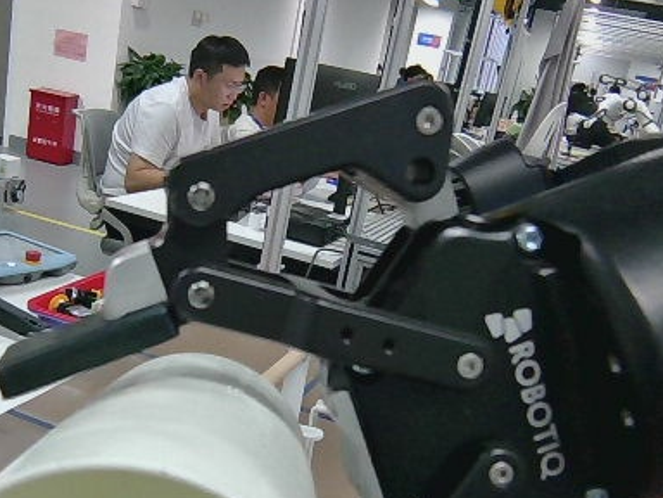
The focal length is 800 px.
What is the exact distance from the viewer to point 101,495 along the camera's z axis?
0.631 ft

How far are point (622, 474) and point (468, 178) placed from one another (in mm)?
79

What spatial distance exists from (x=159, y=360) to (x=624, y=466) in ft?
0.385

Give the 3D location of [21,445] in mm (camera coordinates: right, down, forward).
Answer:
(-309, 195, 768)

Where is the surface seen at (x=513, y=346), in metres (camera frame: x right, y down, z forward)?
(0.040, 0.021, 0.177)

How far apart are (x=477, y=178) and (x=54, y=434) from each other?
0.388 ft

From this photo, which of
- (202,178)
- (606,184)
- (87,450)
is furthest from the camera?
(606,184)

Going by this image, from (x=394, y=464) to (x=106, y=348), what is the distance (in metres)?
0.068

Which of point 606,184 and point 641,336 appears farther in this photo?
point 606,184

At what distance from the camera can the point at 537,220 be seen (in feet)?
0.584

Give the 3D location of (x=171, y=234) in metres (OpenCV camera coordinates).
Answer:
(-0.032, -0.003, 0.162)

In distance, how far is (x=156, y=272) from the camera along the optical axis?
162mm

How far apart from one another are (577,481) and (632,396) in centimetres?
3.0

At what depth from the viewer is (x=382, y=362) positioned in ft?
0.544

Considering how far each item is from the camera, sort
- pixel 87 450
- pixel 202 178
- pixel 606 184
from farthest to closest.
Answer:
pixel 606 184 > pixel 202 178 > pixel 87 450

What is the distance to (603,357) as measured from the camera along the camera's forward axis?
16.9 centimetres

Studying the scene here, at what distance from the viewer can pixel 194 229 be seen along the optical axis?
0.533 ft

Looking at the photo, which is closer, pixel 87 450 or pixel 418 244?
pixel 87 450

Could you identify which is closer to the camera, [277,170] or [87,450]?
[87,450]

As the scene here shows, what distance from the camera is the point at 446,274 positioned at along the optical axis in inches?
6.81

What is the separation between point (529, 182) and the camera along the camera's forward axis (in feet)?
0.682

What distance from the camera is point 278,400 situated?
0.209 metres

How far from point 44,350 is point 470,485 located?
9.4 cm
